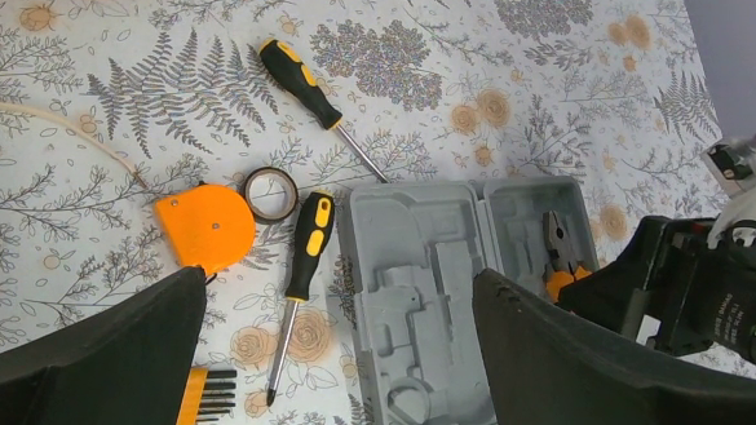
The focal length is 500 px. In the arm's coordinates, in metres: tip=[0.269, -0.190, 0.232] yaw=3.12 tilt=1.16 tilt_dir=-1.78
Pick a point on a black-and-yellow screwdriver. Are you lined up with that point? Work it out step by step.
Black-and-yellow screwdriver: at (315, 220)
Spot straight below the gripper: (210, 316)
Error right in the picture ≈ 0.066 m
Error up in the picture ≈ 0.068 m
Picture right, in the arm's axes = (cos(yaw), sin(yaw)) = (cos(3.12), sin(3.12)) = (-1.000, 0.022)
Picture up, in the arm's axes = (-sin(yaw), cos(yaw)) = (-0.022, -1.000)
Move = error right × picture right + error up × picture up = 0.066 × (-1.000, 0.022) + 0.068 × (-0.022, -1.000) = (-0.067, -0.067) m
Goal = tip + move = (0.269, -0.190) + (-0.067, -0.067) = (0.202, -0.257) m
Length of the move = √((-0.067)² + (-0.067)²) = 0.095 m
Lined up (within 0.02 m)? 0.095 ≥ 0.02, so no
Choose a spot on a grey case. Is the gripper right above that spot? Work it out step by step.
Grey case: at (419, 239)
Spot straight below the gripper: (210, 316)
Error right in the picture ≈ 0.163 m
Error up in the picture ≈ 0.066 m
Picture right, in the arm's axes = (cos(yaw), sin(yaw)) = (cos(3.12), sin(3.12)) = (-1.000, 0.022)
Picture up, in the arm's axes = (-sin(yaw), cos(yaw)) = (-0.022, -1.000)
Move = error right × picture right + error up × picture up = 0.163 × (-1.000, 0.022) + 0.066 × (-0.022, -1.000) = (-0.164, -0.062) m
Goal = tip + move = (0.269, -0.190) + (-0.164, -0.062) = (0.105, -0.252) m
Length of the move = √((-0.164)² + (-0.062)²) = 0.175 m
Lined up (within 0.02 m)? 0.175 ≥ 0.02, so no
